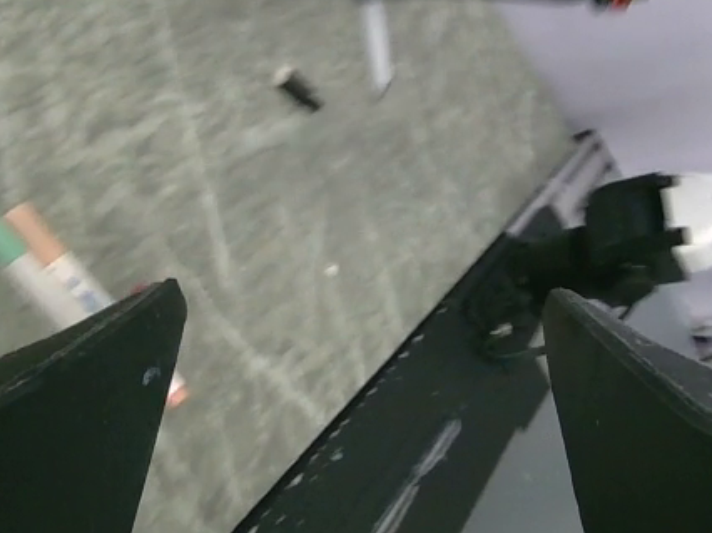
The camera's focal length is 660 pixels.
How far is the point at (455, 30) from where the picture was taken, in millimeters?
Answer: 641 millimeters.
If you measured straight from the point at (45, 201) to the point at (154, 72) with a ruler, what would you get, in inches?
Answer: 4.3 inches.
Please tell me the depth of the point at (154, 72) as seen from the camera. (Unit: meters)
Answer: 0.392 meters.
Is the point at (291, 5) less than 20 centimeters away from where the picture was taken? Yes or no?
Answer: No.
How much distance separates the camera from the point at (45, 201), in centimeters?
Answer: 33.1 centimeters.
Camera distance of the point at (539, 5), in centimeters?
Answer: 73.0 centimeters.
